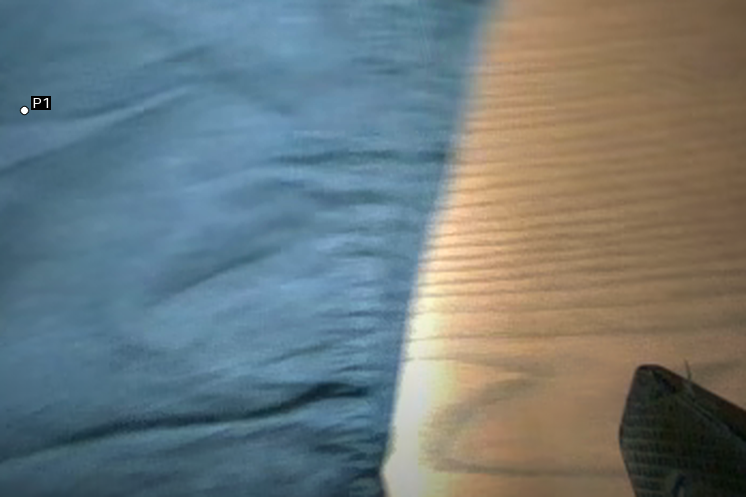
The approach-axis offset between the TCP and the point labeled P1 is 15 centimetres.
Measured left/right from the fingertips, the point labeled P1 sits 8 centimetres left.
